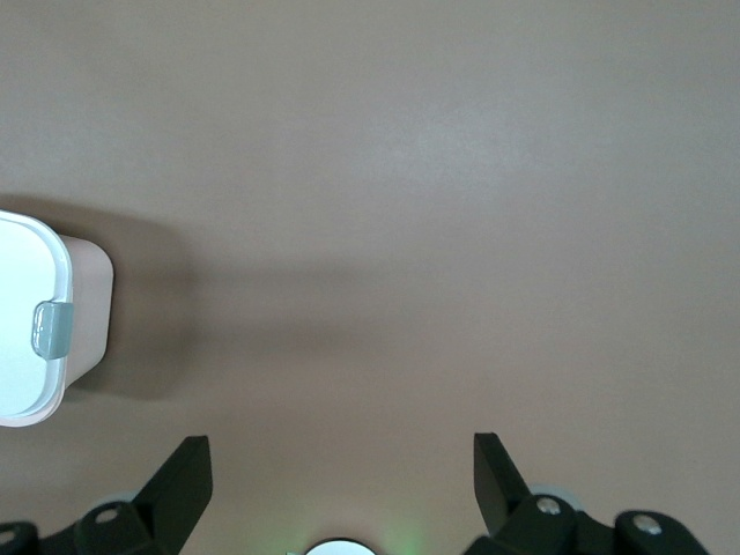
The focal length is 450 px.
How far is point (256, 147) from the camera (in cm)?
60.8
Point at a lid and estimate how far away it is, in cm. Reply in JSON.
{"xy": [35, 257], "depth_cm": 48.9}
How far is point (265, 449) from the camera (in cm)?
69.0
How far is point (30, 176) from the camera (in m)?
0.62
